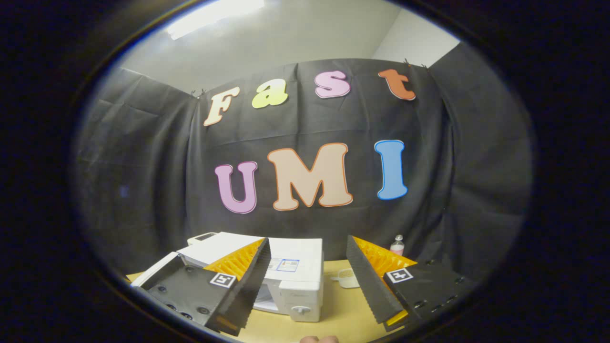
i need the depth for the microwave at x=295, y=259
[A] 17.2 cm
[B] 34.2 cm
B

Compared with the point at x=294, y=180, is the pale tray at x=348, y=277 closer to the camera?
[A] Yes
[B] No
A

How far is the small bottle at x=396, y=244 from where the picture was taken?
[A] 76.9 cm
[B] 48.7 cm
[C] 30.9 cm
B

What depth would a depth sensor at the camera report for the point at x=371, y=124?
[A] 231.2 cm
[B] 33.7 cm
[C] 121.7 cm
[D] 64.1 cm
D

